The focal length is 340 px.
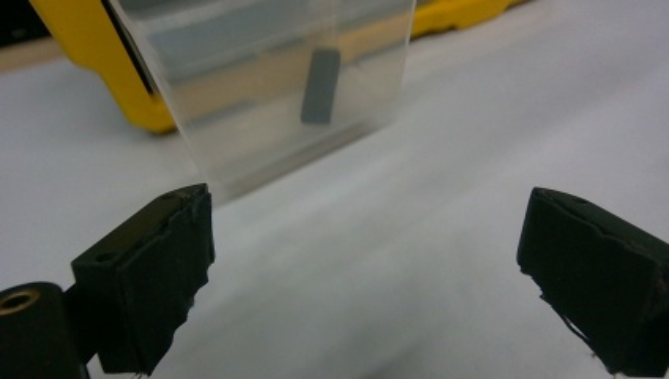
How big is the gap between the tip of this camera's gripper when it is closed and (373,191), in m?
0.07

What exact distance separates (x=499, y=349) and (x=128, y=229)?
0.14 metres

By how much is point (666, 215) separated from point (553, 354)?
0.11 m

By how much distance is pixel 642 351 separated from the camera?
0.209 feet

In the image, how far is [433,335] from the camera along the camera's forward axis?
0.454ft

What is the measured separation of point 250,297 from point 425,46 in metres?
0.24

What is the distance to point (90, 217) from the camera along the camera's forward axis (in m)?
0.18

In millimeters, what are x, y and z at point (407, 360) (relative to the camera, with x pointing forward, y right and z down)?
(133, 28, 66)

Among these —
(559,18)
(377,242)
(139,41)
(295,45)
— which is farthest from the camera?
(559,18)

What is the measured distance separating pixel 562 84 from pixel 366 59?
0.557 ft

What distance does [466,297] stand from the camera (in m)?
0.15

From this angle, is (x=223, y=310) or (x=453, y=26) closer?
(x=223, y=310)

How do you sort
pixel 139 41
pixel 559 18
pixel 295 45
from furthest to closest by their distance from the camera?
pixel 559 18, pixel 295 45, pixel 139 41

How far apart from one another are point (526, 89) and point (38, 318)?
0.28 meters

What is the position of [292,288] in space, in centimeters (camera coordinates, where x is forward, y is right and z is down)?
(15.2, -1.9, 4.3)

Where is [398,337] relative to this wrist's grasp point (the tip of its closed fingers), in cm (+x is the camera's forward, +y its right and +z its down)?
(2.5, 1.6, 5.2)

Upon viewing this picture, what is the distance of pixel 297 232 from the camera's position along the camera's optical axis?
0.557 ft

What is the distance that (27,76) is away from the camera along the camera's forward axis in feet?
0.86

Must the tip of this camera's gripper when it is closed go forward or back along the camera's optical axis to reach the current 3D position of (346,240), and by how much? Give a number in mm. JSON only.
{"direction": "forward", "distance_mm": 53}

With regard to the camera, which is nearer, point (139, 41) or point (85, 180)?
point (139, 41)

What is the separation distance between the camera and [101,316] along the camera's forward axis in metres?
0.06

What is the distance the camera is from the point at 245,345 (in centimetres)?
13.7

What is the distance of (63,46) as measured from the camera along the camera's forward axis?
15.7 centimetres

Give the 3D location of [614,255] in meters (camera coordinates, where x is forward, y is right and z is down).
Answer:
(0.066, 0.055, 0.013)

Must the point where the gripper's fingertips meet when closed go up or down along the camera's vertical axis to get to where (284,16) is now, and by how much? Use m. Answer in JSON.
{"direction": "up", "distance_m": 0.067}

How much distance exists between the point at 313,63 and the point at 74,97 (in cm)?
20.4

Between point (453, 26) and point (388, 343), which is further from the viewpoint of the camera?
point (453, 26)
